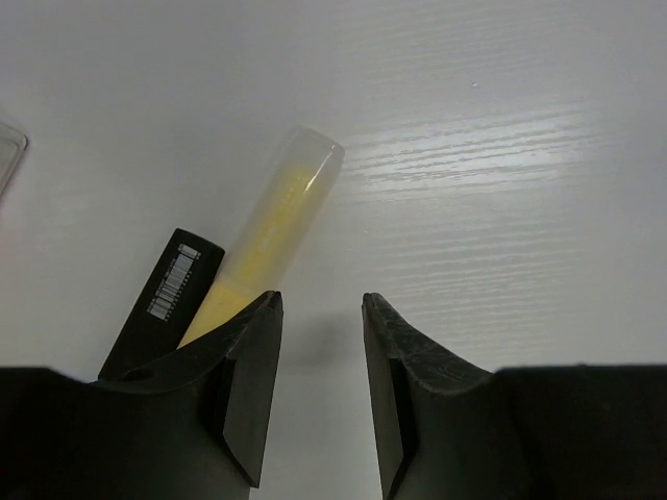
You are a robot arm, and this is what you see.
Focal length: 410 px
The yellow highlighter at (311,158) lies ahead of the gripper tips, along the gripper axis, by 2.4in.
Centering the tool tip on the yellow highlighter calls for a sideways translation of 0.2in to the left.
